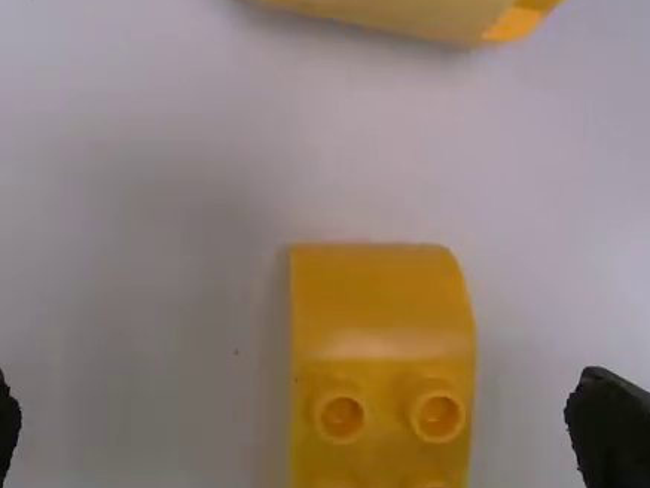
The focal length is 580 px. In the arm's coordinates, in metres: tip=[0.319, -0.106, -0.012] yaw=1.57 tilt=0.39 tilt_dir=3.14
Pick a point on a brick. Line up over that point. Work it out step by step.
Brick: pixel (383, 341)
Where the gripper would land: (289, 400)
Offset right in the image: about 0.016 m
Offset up in the image: about 0.009 m
Image right, in the arm's axes = (cos(yaw), sin(yaw)) = (cos(1.57), sin(1.57)) = (0.001, 1.000)
Image up, in the arm's axes = (-sin(yaw), cos(yaw)) = (-1.000, 0.001)
Move = offset right * image right + offset up * image up = 0.016 * (0.001, 1.000) + 0.009 * (-1.000, 0.001) = (-0.009, 0.016) m
Target = tip + move = (0.319, -0.106) + (-0.009, 0.016) = (0.310, -0.090) m
Distance to move = sqrt((-0.009)^2 + 0.016^2) = 0.018 m
Lined up to begin with (within 0.02 m)? 0.018 < 0.02, so yes
